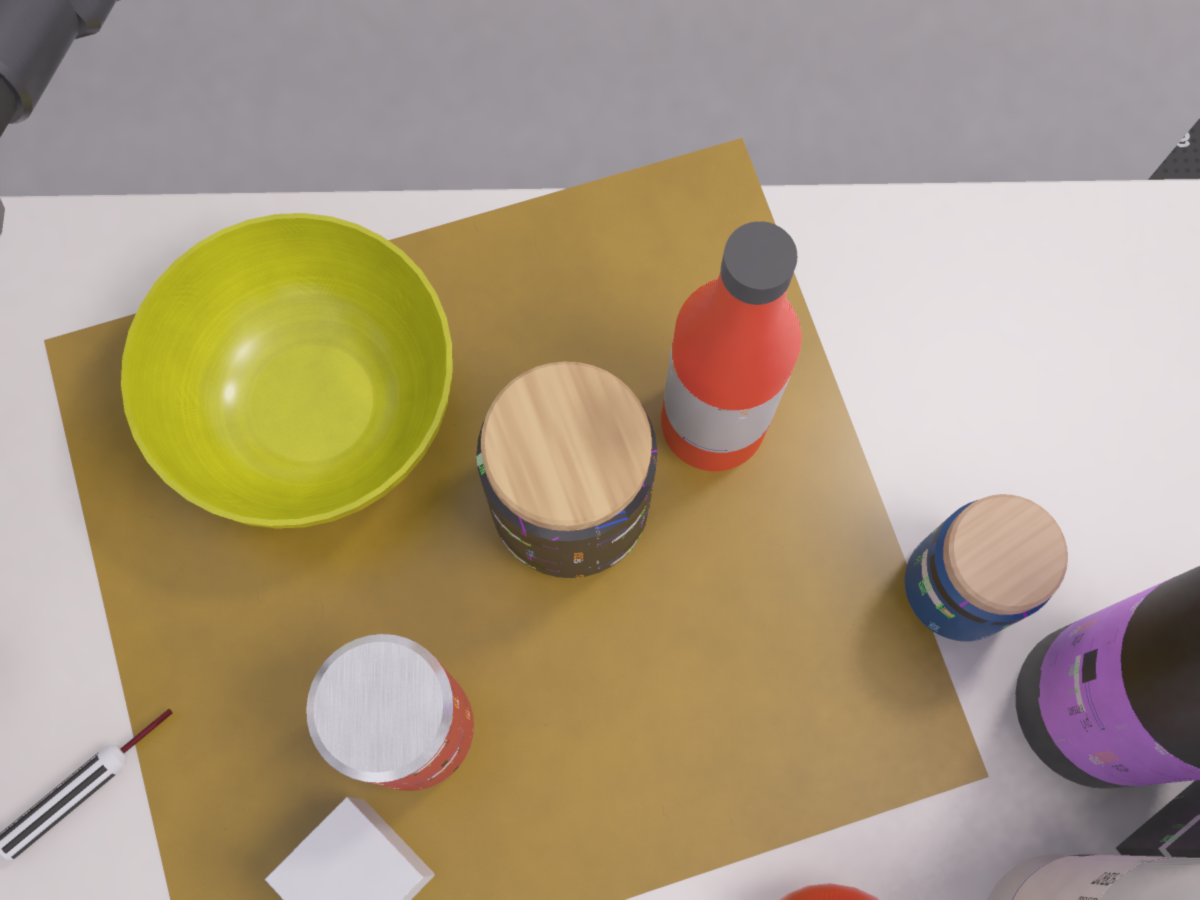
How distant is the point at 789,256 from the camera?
0.563 meters

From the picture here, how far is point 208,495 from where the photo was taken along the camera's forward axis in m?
0.728

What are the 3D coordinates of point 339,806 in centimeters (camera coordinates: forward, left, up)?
(67.5, 12.7, -17.4)

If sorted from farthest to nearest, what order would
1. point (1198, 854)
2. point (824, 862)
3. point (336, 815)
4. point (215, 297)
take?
point (215, 297)
point (824, 862)
point (336, 815)
point (1198, 854)

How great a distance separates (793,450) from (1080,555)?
168mm

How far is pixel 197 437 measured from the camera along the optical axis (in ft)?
2.490

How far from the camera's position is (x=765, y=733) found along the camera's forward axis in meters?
0.739

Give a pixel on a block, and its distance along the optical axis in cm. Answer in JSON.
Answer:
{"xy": [351, 860], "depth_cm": 66.8}

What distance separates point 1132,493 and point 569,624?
0.323 meters

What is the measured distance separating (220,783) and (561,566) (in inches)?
8.41

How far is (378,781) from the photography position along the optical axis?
2.020 feet

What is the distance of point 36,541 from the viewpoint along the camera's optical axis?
0.766m

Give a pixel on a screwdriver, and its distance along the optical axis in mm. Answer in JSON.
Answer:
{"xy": [68, 795], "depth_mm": 714}

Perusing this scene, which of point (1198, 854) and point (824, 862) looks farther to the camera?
point (824, 862)

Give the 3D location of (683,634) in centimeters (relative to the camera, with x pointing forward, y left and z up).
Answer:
(75.3, -4.5, -10.0)

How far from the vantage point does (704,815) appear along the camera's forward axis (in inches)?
28.62

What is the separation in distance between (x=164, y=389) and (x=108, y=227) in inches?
5.12

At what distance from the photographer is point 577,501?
25.42 inches

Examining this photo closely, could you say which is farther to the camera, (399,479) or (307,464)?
(307,464)
